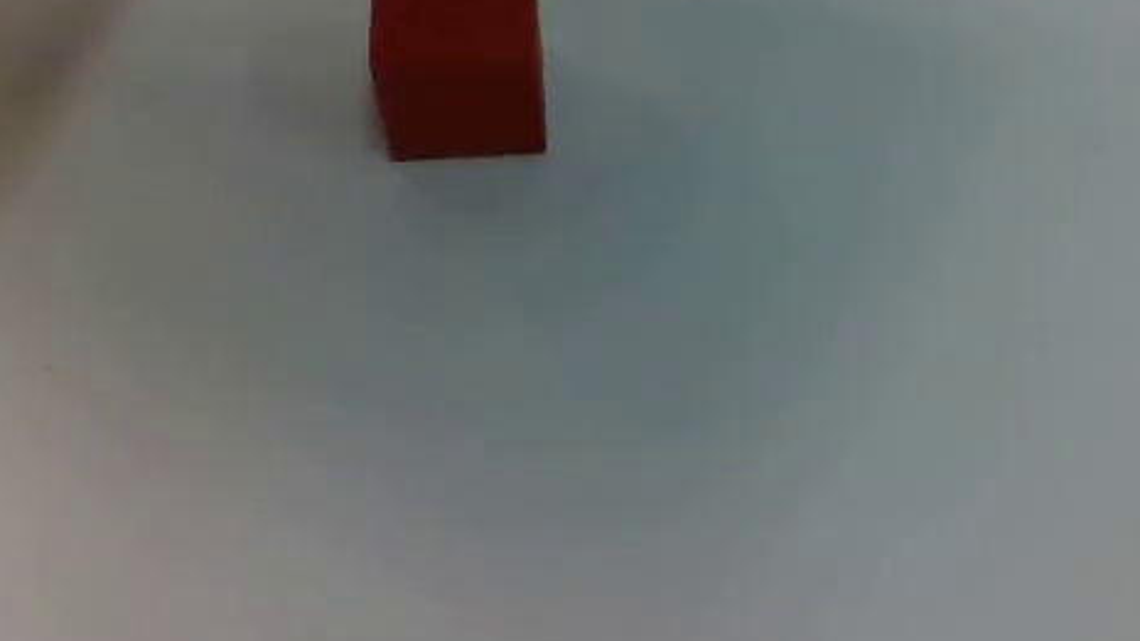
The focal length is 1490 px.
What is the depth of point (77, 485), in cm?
40.4
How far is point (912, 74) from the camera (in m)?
0.504
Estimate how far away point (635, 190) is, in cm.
47.1
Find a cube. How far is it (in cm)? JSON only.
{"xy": [458, 47], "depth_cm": 43.6}
